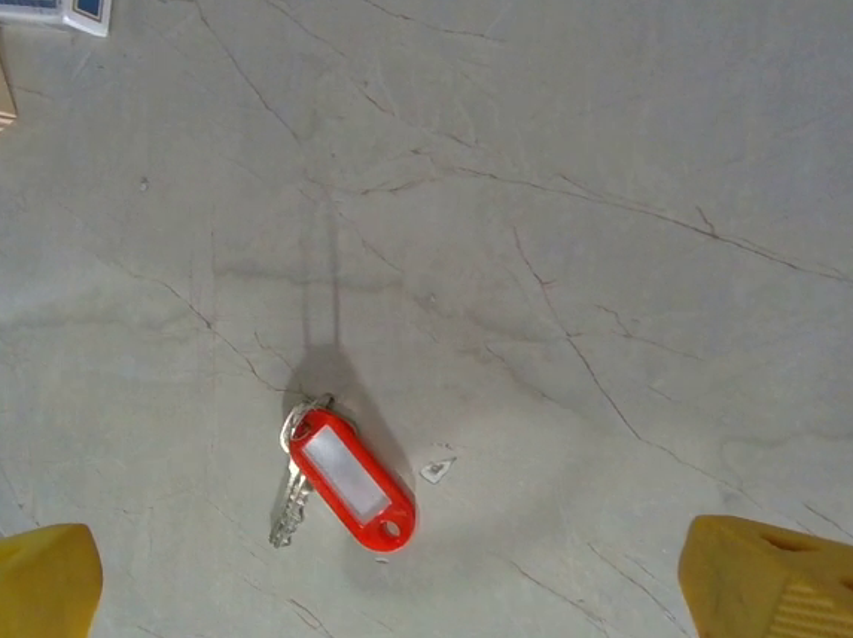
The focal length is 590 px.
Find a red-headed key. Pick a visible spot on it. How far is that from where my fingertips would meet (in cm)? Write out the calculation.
Where the fingertips would meet: at (388, 554), depth ≈ 9.3 cm
Red-headed key: at (374, 506), depth ≈ 17.5 cm
Forward = object depth - fingertip depth = 17.5 - 9.3 = 8.2 cm
Right of the fingertips ≈ -0.3 cm
Down from the fingertips ≈ 1.7 cm
Total distance = √(forward² + right² + down²) = √(8.2² + (-0.3)² + 1.7²) = 8.4 cm
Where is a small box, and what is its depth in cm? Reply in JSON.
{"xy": [43, 0], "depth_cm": 18.7}
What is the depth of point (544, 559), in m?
0.157
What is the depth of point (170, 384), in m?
0.205
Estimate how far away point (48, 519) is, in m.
0.241
